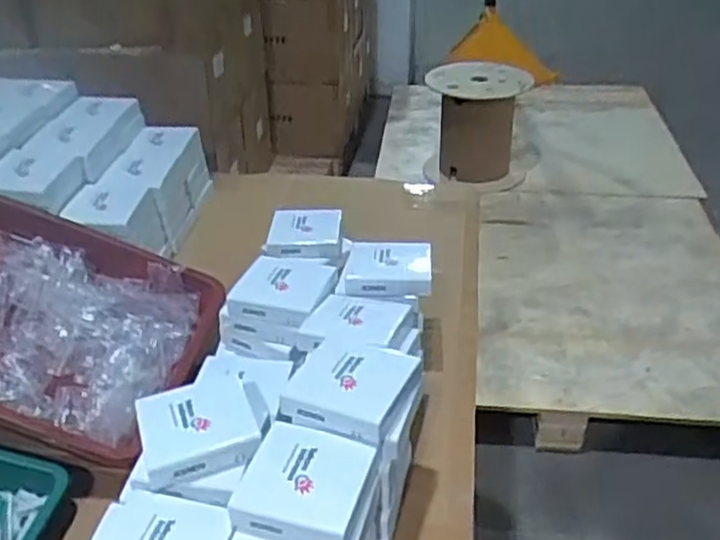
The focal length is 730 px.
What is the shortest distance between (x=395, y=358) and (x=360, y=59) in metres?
1.683

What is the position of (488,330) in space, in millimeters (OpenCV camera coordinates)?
(311, 146, 1759)

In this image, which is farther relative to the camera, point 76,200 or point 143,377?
point 76,200

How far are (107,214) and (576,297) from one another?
140.1cm

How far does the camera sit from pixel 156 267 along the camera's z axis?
767mm

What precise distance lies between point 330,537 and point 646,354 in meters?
1.429

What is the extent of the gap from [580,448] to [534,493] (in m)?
0.176

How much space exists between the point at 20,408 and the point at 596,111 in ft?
7.649

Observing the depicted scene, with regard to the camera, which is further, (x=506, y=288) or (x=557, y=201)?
(x=557, y=201)

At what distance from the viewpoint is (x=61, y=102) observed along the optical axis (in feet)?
2.869

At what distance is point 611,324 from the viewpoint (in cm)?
180.1

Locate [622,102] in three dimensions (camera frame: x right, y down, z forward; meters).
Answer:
(0.960, -0.611, 2.637)

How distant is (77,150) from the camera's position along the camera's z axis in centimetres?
84.1

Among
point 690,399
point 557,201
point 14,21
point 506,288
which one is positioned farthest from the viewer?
point 557,201

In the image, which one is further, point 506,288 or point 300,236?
point 506,288

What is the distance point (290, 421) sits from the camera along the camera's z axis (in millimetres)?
554

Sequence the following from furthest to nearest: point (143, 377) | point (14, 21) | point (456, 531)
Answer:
1. point (14, 21)
2. point (143, 377)
3. point (456, 531)

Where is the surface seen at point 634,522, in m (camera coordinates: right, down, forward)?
(0.558, 0.513, 1.478)

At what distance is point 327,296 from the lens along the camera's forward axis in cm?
69.9

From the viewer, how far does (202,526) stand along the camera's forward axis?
0.510 metres

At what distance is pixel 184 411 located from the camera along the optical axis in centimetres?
56.3

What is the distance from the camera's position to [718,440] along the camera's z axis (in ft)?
5.113

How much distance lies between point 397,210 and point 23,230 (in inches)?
19.84
